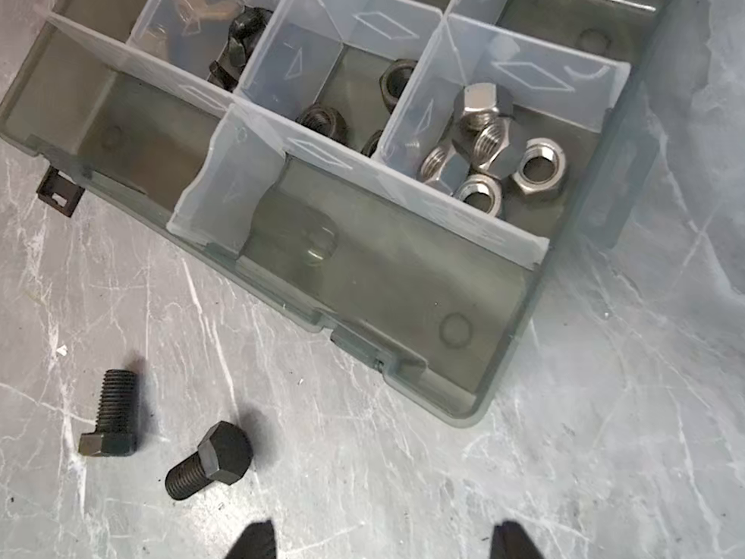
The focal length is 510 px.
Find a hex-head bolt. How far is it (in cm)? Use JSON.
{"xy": [218, 462], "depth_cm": 23.0}
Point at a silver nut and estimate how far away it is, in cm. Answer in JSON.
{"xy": [537, 177], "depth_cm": 23.1}
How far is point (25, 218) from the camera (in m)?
0.329
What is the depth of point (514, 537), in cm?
8.5
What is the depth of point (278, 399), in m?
0.253
